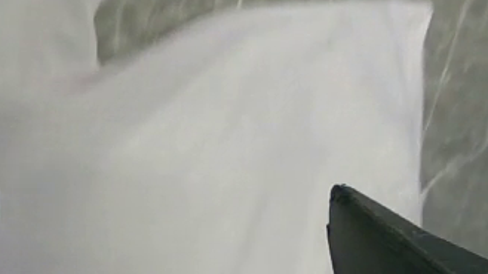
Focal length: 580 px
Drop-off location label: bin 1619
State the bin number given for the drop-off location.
Bin 1619
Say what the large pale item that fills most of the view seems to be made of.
Fabric, it seems
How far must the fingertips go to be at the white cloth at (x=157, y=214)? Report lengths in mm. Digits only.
211
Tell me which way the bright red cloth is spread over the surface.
The cloth in view is white, not red.
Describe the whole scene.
A white cloth covers most of a grey surface with pale, marble-like veins. The image is blurry, and a dark object, probably part of the gripper, pokes in from the lower right corner.
